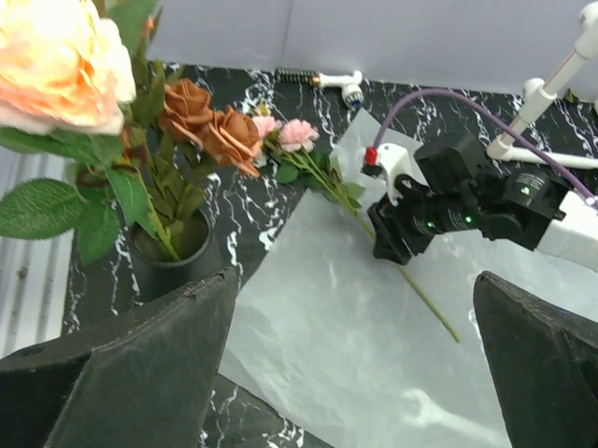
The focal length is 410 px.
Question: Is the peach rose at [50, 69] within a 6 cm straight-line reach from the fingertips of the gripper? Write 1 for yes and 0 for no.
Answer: 0

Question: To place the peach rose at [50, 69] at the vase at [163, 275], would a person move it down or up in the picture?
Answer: Down.

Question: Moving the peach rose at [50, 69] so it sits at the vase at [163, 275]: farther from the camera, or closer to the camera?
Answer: Farther.

